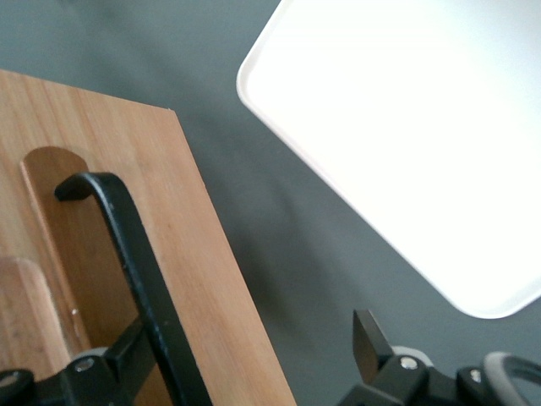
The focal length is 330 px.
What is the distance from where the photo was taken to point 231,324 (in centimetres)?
20.6

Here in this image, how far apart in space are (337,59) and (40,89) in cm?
26.4

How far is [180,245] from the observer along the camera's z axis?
8.14 inches

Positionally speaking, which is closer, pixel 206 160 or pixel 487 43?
pixel 487 43

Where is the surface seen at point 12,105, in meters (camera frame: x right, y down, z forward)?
(-0.137, -0.051, 0.169)

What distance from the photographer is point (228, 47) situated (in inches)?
15.53

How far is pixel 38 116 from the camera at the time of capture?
6.91 inches

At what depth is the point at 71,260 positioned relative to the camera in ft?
0.487

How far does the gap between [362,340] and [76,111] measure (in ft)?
0.657

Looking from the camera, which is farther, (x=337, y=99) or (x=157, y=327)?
(x=337, y=99)

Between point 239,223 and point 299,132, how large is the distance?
0.465 ft

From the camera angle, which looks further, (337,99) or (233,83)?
(233,83)

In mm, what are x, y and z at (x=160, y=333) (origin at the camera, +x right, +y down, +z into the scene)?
(-42, 48, 118)

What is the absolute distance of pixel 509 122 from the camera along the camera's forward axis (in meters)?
0.279

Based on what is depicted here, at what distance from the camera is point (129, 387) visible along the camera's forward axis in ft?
0.367

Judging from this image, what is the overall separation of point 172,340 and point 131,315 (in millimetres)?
50

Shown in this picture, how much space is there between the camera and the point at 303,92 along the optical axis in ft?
1.174
